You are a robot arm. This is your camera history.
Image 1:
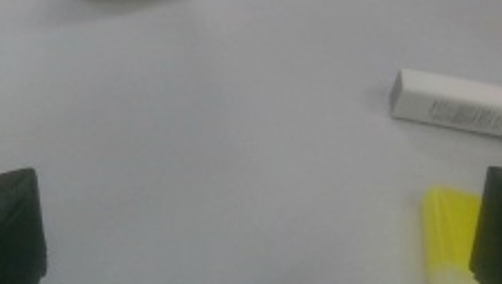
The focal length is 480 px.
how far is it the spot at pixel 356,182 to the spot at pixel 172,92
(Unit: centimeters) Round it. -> roughly 10 cm
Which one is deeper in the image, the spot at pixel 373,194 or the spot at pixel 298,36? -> the spot at pixel 298,36
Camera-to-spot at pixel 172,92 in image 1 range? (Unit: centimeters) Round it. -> roughly 24 cm
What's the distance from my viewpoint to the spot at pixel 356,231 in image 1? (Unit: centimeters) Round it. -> roughly 20 cm
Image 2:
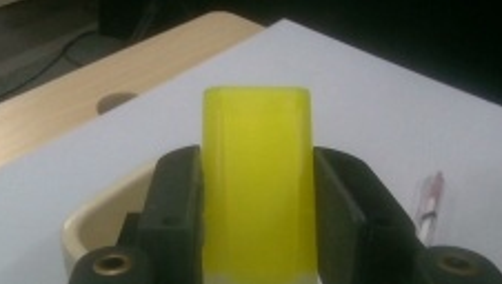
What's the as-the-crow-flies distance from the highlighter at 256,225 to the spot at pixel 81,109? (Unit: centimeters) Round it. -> roughly 41 cm
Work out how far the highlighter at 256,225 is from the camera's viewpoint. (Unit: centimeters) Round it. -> roughly 9 cm
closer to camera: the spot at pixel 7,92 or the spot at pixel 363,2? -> the spot at pixel 363,2
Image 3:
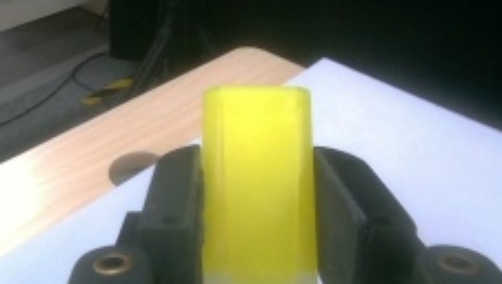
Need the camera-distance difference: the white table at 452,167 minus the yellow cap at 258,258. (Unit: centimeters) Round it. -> roughly 32 cm
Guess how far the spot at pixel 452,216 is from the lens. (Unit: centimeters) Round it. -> roughly 36 cm
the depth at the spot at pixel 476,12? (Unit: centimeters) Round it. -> roughly 83 cm
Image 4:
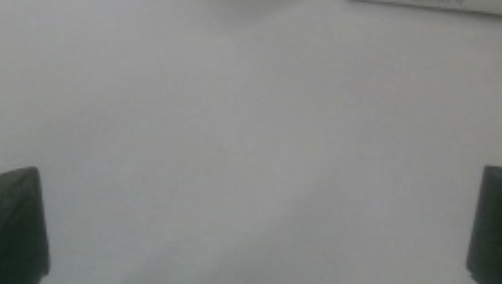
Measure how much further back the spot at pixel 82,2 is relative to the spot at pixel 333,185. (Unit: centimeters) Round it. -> roughly 4 cm
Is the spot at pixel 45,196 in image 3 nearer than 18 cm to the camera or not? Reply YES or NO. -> NO
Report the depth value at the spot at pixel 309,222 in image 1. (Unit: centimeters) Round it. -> roughly 19 cm
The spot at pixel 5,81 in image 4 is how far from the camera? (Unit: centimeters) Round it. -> roughly 17 cm
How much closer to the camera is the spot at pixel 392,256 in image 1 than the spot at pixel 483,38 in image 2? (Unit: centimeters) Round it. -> 66 cm
